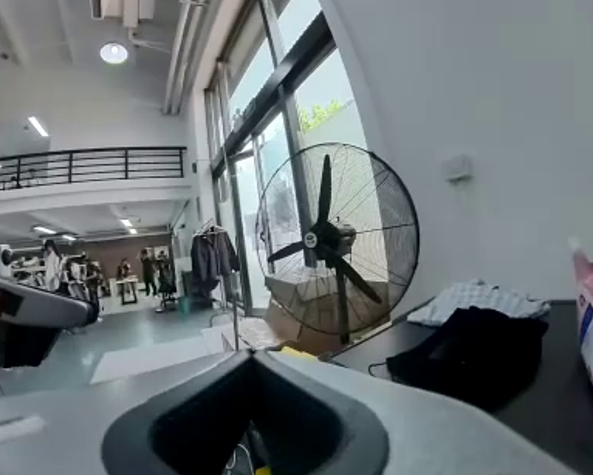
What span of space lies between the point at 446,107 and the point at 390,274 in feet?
2.107

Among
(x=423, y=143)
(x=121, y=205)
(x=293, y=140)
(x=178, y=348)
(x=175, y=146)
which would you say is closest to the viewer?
(x=423, y=143)

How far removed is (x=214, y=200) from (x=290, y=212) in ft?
7.706

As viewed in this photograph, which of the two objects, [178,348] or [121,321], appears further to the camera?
[121,321]

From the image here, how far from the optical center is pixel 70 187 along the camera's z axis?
2981mm

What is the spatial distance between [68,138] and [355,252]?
5322mm

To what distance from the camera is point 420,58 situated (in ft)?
2.529

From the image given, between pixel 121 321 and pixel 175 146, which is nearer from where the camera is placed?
pixel 121 321

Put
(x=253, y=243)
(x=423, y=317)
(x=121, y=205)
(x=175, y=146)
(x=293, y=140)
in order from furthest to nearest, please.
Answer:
(x=175, y=146) → (x=121, y=205) → (x=253, y=243) → (x=293, y=140) → (x=423, y=317)

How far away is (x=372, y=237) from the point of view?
106.3 cm

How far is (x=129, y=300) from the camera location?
4.011 meters

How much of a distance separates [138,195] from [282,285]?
3.817m

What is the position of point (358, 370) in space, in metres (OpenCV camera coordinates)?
(0.096, 0.195, 0.322)

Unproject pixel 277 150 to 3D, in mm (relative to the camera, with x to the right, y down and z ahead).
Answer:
(-171, -875, 2285)

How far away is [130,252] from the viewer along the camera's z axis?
4.394 m

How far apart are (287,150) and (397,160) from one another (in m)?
1.367

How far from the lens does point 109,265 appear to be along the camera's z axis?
13.469 ft

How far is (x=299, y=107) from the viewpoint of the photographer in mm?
1913

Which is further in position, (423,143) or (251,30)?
(251,30)

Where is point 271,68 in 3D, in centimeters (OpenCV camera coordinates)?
(-19.8, -172.5, 209.2)

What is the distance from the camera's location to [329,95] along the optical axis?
5.275 feet

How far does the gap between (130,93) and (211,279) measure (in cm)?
417.4

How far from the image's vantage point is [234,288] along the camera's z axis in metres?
3.678
